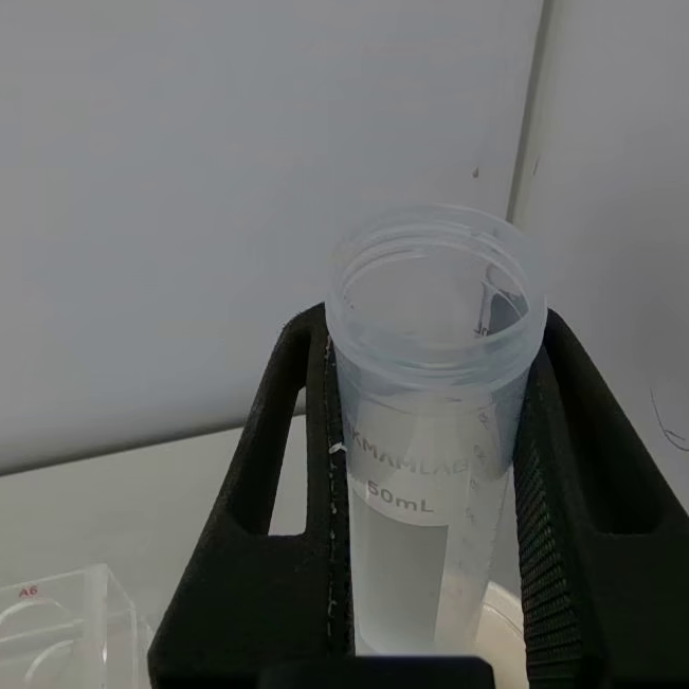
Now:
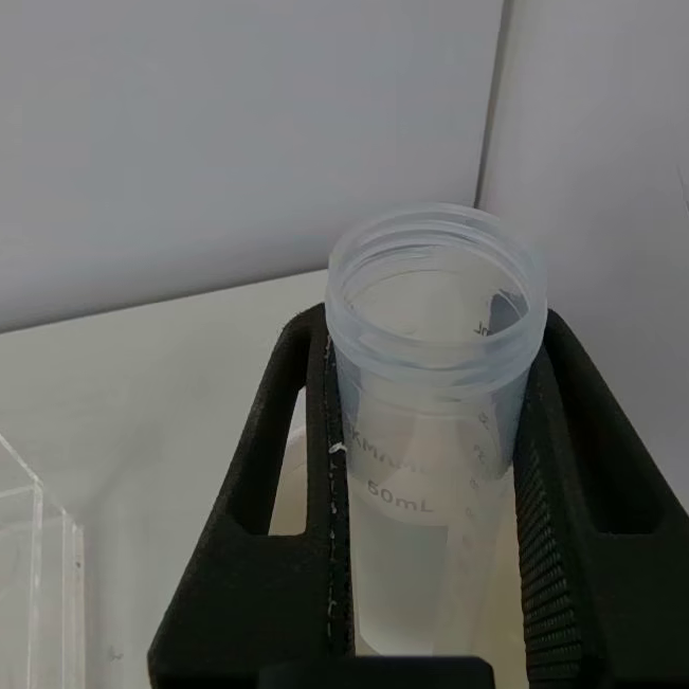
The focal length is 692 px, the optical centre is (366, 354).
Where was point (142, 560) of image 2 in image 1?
hidden
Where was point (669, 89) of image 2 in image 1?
[635, 314]
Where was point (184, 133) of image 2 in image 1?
[247, 306]
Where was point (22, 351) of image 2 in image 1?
[103, 478]
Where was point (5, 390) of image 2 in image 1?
[91, 513]
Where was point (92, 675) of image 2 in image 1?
out of view
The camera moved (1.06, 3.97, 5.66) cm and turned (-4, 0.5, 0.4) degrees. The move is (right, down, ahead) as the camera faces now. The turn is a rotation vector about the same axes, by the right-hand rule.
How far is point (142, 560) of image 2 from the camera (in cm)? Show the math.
Same point in image 1: hidden, so can't triangulate
Estimated depth ~ 23.3 cm
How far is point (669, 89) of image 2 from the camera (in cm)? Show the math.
Same point in image 1: (635, 314)
Lens distortion: small
With the camera's turn undone = (635, 314) rotated by (4, -0.5, -0.4) degrees = (629, 264)
Parallax in y = 264 - 89 = 175 px
Pixels from centre = 264 - 354 = -90 px
Depth = (focal length * move down - pixels from centre * move ahead) / parallax = (692 * 3.97 - (-90) * 5.66) / 175 = (2747.24 - (-509.4)) / 175 = 3256.64 / 175 = 18.6 cm
